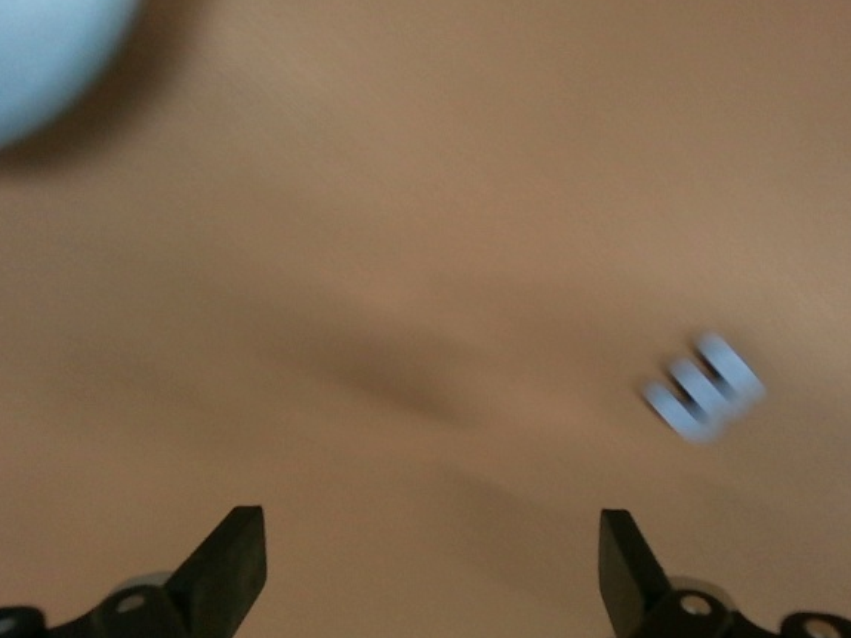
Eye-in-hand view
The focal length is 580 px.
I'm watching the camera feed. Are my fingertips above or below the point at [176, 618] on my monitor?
Above
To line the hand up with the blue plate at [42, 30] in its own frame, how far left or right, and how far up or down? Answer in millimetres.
left: 140, up: 162
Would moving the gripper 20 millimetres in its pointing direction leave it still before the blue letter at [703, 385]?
Yes
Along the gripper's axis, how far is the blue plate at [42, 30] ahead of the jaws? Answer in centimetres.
5.2
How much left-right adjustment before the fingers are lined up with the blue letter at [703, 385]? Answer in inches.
right: 4.0
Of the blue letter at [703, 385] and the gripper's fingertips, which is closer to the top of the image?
The blue letter at [703, 385]
